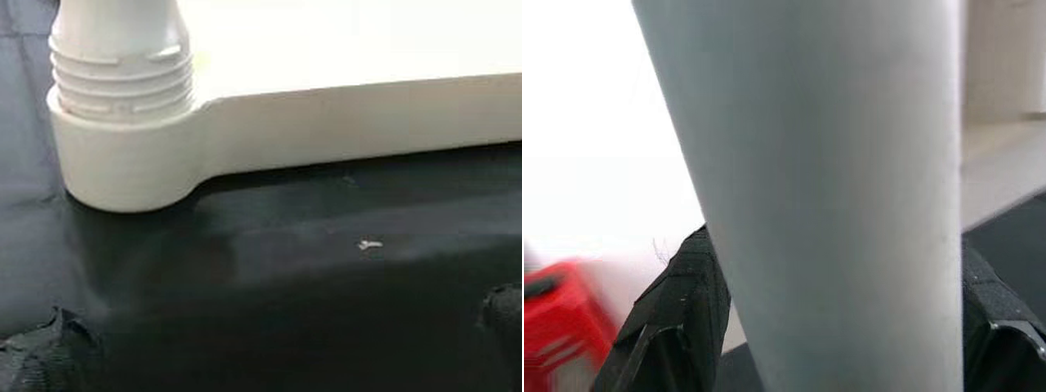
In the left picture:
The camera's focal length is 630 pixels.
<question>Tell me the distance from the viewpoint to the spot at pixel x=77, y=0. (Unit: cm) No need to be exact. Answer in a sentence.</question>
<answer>The distance between the lens and the spot at pixel x=77, y=0 is 22 cm.</answer>
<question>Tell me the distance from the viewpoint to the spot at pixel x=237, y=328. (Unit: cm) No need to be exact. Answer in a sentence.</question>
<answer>The distance between the lens and the spot at pixel x=237, y=328 is 21 cm.</answer>
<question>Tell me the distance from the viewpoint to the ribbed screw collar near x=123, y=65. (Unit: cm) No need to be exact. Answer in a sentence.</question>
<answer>The distance between the lens and the ribbed screw collar near x=123, y=65 is 22 cm.</answer>
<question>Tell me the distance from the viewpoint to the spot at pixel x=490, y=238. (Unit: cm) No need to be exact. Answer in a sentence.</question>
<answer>The distance between the lens and the spot at pixel x=490, y=238 is 24 cm.</answer>
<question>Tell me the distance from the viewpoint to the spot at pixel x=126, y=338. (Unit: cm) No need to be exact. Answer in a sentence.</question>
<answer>The distance between the lens and the spot at pixel x=126, y=338 is 20 cm.</answer>
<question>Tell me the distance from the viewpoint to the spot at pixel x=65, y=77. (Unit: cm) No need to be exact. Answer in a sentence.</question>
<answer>The distance between the lens and the spot at pixel x=65, y=77 is 23 cm.</answer>
